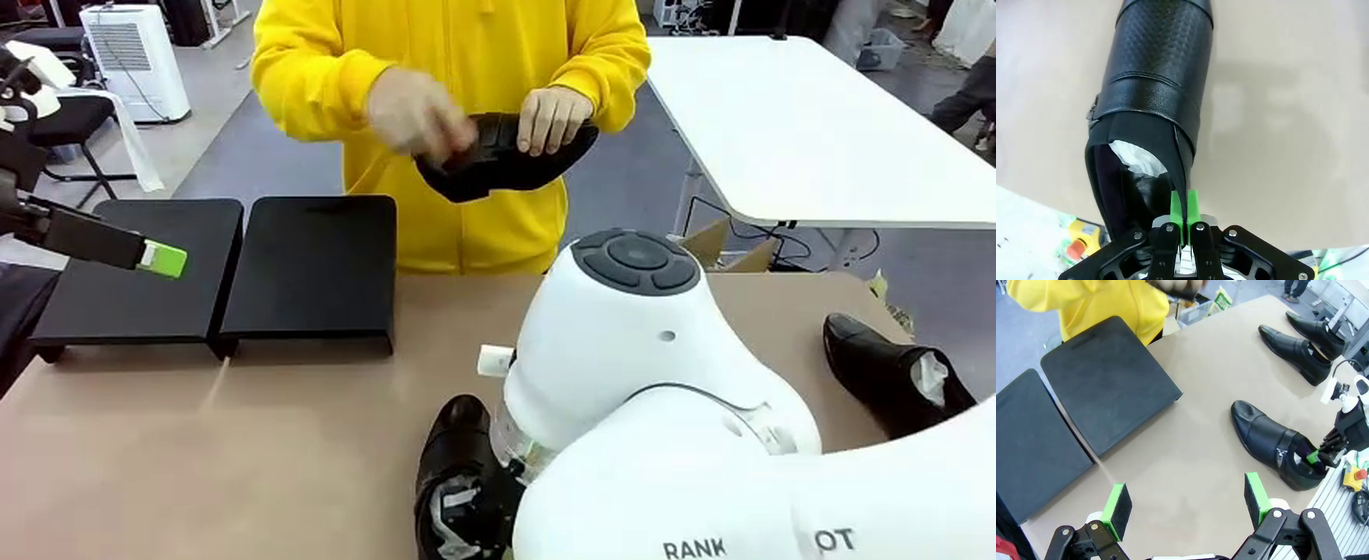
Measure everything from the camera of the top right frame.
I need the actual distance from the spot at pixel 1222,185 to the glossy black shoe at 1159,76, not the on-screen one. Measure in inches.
Around 5.4 inches
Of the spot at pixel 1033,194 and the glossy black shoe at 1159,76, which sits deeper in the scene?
The spot at pixel 1033,194
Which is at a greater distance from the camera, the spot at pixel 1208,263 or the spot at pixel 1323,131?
The spot at pixel 1323,131
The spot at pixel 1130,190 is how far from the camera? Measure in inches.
Around 6.1 inches
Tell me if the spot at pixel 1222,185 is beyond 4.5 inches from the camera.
Yes
